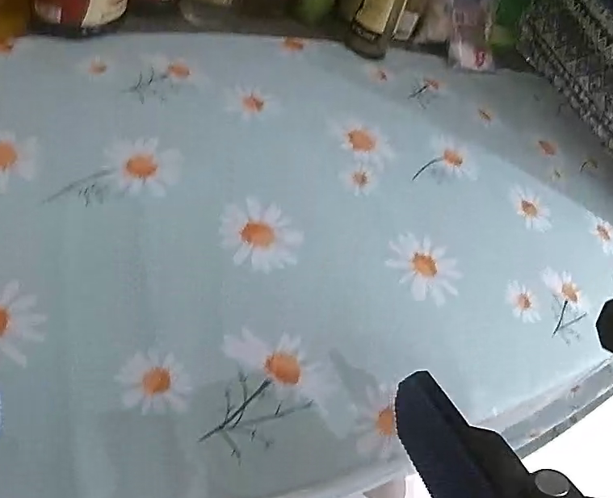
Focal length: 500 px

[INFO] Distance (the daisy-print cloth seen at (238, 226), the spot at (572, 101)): 64.9 cm
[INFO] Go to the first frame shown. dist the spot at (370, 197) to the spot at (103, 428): 26.7 cm
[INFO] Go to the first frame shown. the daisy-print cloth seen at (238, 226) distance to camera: 34.0 cm
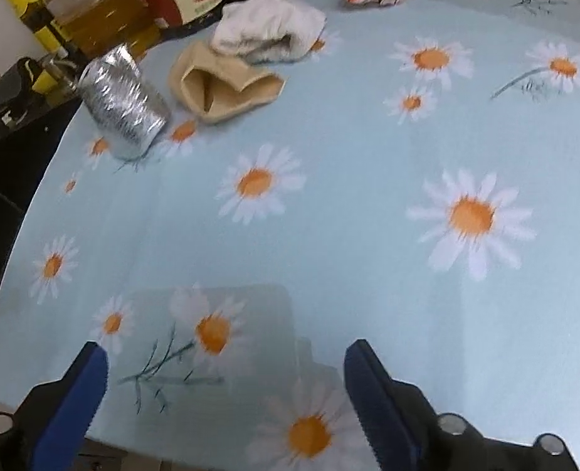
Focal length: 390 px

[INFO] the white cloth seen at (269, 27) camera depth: 26.0 cm
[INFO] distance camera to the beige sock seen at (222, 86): 25.5 cm
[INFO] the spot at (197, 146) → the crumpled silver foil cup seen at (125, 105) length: 6.6 cm
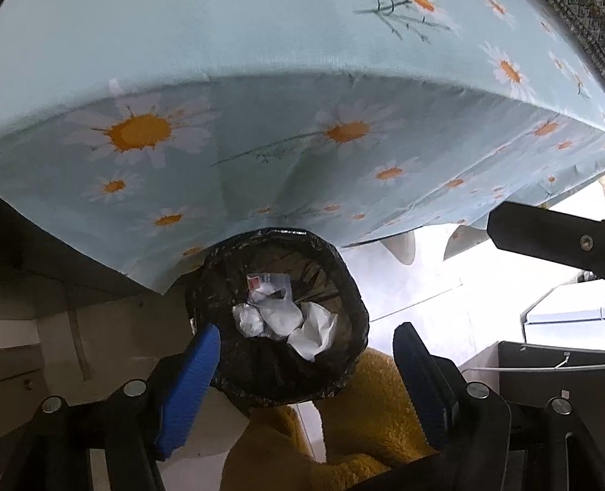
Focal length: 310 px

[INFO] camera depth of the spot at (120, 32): 7.9 cm
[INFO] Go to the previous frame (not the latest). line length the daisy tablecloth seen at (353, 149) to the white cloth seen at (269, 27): 12.0 cm
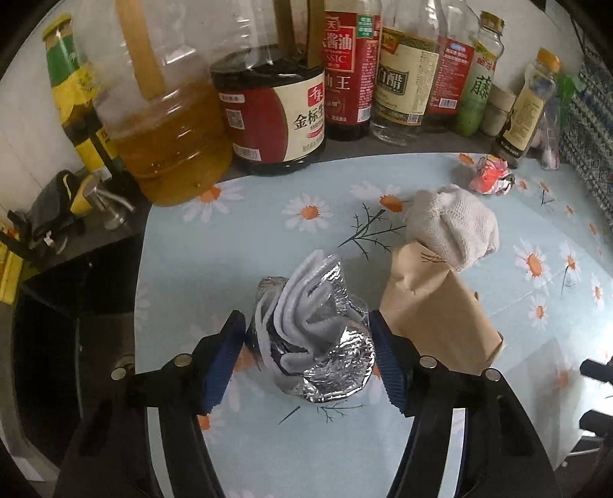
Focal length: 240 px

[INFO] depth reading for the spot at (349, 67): 16.2 cm
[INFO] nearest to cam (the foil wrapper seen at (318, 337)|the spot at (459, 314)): the foil wrapper seen at (318, 337)
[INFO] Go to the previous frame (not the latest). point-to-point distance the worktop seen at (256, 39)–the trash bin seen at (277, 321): 42.8 cm
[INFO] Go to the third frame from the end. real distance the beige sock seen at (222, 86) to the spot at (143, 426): 22.5 cm
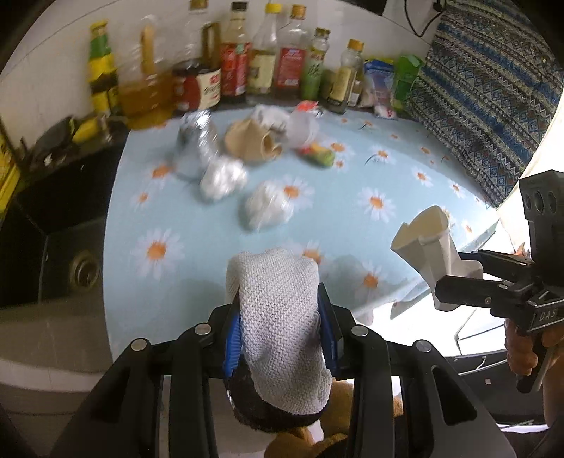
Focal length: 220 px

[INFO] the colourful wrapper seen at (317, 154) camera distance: 31.1 cm
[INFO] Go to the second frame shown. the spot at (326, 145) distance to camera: 23.8 cm
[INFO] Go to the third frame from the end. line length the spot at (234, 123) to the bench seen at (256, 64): 3.5 cm
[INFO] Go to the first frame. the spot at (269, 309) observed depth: 31.0 cm
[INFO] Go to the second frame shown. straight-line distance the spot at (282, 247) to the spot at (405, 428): 14.2 cm
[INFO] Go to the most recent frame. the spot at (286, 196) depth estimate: 28.2 cm
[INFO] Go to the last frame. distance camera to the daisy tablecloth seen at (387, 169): 36.3 cm
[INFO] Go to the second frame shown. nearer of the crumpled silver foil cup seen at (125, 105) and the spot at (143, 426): the spot at (143, 426)
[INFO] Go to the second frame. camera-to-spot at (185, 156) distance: 28.0 cm
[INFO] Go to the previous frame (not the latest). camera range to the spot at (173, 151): 17.2 cm
